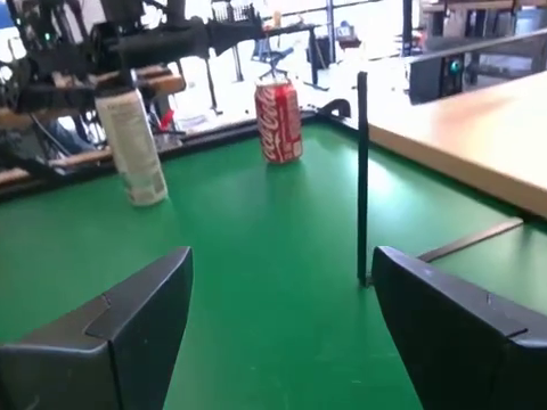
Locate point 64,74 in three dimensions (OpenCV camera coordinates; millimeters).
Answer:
(-358, -223, 614)

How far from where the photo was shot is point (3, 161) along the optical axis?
2.449ft

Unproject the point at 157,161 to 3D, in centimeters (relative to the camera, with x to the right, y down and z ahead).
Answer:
(-16.6, -6.3, 52.4)

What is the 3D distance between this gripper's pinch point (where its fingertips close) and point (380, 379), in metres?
0.175

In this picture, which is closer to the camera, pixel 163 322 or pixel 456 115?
pixel 163 322

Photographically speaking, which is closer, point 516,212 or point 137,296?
point 137,296

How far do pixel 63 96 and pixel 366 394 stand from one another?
656 millimetres

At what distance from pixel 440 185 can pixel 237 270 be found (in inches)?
10.89

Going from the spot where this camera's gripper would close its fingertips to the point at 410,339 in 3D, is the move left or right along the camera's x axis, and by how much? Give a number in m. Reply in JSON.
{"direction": "right", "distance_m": 0.027}

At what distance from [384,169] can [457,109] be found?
0.279m

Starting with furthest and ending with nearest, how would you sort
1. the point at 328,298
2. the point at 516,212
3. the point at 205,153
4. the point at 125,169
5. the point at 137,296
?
1. the point at 205,153
2. the point at 125,169
3. the point at 516,212
4. the point at 328,298
5. the point at 137,296

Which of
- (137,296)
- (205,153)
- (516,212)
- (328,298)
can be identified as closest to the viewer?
(137,296)

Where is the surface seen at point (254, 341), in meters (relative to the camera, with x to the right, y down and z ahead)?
(-0.014, 0.103, 0.279)

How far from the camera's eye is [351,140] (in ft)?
2.175

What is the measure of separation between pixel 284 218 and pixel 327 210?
0.173ft

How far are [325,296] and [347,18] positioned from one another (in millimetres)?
3203

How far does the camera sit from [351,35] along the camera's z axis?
3.047 meters

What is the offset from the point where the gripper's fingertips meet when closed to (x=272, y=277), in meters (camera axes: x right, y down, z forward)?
(-0.007, 0.049, 0.238)

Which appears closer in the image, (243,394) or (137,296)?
(137,296)

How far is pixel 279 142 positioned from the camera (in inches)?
22.82

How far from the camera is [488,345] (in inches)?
2.53

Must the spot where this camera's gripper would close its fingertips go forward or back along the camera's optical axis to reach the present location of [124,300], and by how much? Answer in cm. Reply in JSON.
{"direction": "back", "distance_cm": 3.9}

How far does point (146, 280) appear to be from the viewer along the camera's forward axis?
0.080 metres

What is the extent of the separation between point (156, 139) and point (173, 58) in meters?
0.236

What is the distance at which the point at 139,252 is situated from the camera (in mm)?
430

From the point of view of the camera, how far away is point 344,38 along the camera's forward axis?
3.047 meters

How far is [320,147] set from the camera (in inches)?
25.72
